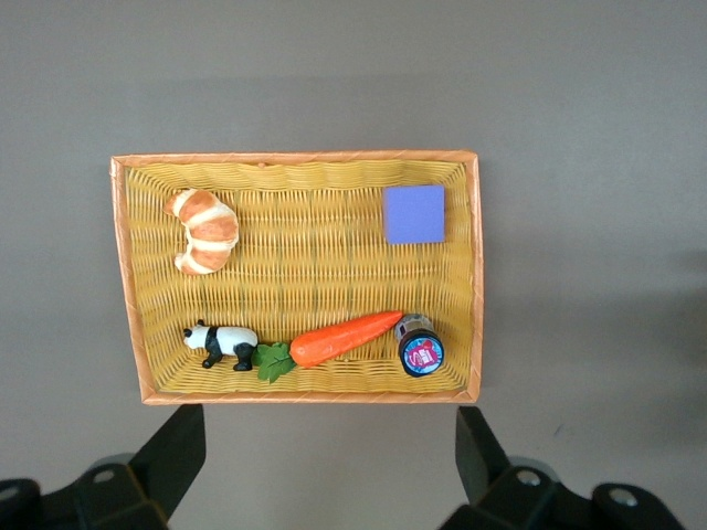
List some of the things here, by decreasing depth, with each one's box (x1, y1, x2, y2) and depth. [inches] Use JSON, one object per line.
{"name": "wicker basket", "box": [110, 150, 483, 404], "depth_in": 20.8}
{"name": "panda figurine", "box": [183, 320, 258, 371], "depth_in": 20.1}
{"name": "orange carrot", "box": [289, 311, 403, 368], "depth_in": 20.1}
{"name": "croissant", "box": [163, 189, 240, 275], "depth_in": 18.6}
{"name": "blue block", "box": [383, 186, 445, 244], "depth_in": 18.0}
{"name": "small jar", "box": [394, 314, 444, 378], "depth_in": 17.9}

